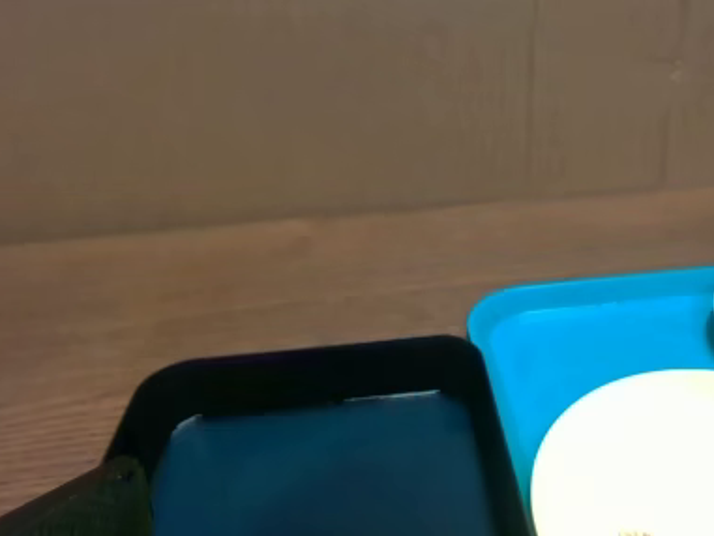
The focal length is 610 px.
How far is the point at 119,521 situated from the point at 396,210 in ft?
1.771

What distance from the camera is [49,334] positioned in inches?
18.98

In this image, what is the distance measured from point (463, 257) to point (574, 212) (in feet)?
0.453

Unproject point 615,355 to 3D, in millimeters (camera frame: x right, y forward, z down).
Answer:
(166, 371, 56)

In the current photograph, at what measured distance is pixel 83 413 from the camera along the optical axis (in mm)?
396

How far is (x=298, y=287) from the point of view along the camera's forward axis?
1.647 ft

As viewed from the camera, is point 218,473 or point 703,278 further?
point 703,278

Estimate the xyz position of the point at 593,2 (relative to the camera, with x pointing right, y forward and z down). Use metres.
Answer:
(0.215, 0.532, -0.243)

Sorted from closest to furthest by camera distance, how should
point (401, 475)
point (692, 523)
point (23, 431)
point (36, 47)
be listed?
point (692, 523) → point (401, 475) → point (23, 431) → point (36, 47)

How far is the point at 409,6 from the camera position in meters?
0.541

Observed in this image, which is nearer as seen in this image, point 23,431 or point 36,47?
point 23,431

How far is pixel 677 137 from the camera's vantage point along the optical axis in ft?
1.921

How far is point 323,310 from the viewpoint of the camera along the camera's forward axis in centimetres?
46.8

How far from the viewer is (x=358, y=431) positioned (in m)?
0.341

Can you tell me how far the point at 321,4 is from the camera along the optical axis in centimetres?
54.4

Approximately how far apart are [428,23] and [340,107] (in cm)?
11.2

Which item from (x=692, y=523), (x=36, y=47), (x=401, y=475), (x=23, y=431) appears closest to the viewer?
(x=692, y=523)

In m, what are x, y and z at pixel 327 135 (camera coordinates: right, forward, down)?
(-0.027, 0.597, -0.127)

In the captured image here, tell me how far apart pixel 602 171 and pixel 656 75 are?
0.345 ft

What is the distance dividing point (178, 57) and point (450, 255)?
299 mm

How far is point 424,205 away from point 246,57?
217mm

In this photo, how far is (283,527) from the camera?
0.293 meters

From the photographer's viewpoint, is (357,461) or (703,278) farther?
(703,278)
